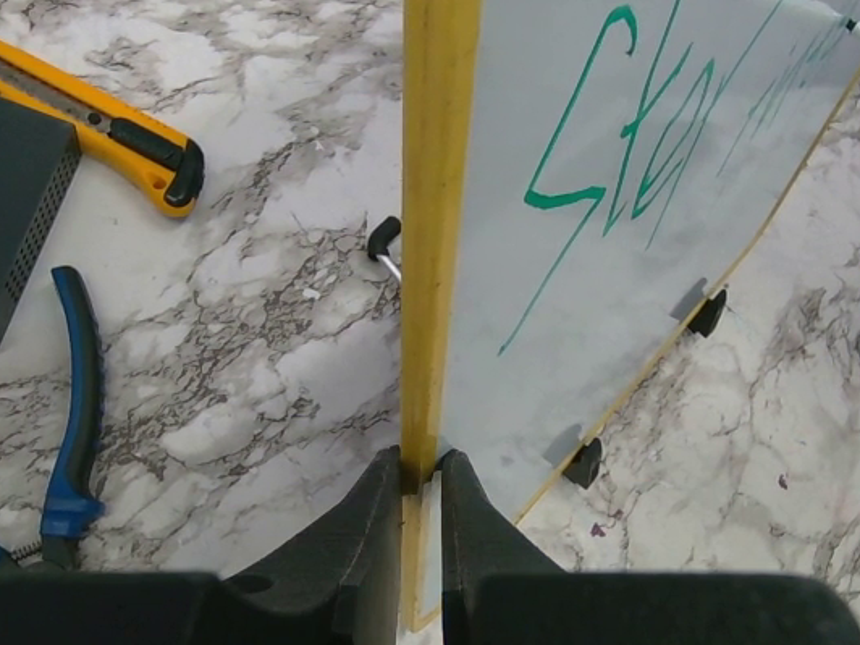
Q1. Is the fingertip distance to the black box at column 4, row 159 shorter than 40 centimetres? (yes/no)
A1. yes

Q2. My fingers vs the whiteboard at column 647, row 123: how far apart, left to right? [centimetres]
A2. right: 4.2

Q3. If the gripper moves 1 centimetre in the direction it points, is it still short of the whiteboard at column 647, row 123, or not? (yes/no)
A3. yes

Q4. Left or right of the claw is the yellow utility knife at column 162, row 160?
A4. left

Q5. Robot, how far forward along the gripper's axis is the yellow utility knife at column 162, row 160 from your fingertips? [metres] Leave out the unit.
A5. 0.177

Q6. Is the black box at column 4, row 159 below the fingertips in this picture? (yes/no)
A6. no

